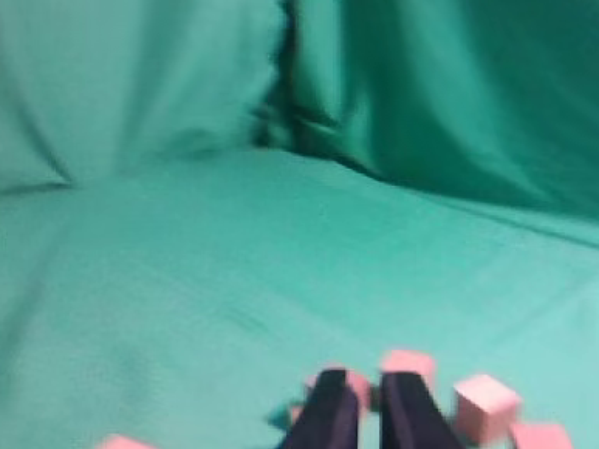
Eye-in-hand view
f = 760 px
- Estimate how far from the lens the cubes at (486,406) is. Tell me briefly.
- Close to 47.1 cm.
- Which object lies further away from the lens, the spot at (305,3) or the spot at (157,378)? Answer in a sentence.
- That's the spot at (305,3).
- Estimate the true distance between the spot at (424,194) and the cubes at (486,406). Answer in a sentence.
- They're about 50.5 cm apart.
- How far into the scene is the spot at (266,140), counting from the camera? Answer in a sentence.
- That's 113.2 cm.
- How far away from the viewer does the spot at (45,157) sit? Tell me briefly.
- Depth: 93.7 cm.
